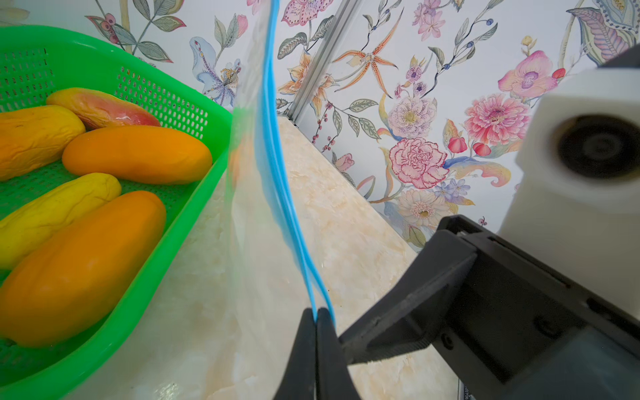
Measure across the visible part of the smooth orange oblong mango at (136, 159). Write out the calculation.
Actual size ≈ 6.8 cm
Endpoints: (135, 181), (140, 126)
Size in the image = sqrt((140 - 135)^2 + (181 - 126)^2) = 55 px
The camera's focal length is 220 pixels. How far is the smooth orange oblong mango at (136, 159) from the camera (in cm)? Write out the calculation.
Distance = focal length * actual size / size in the image = 220 * 6.8 / 55 = 27.2 cm
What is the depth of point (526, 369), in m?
0.09
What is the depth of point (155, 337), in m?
0.22
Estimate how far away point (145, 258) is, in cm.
20.0
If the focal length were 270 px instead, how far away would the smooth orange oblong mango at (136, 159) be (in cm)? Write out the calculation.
Distance = focal length * actual size / size in the image = 270 * 6.8 / 55 = 33.4 cm
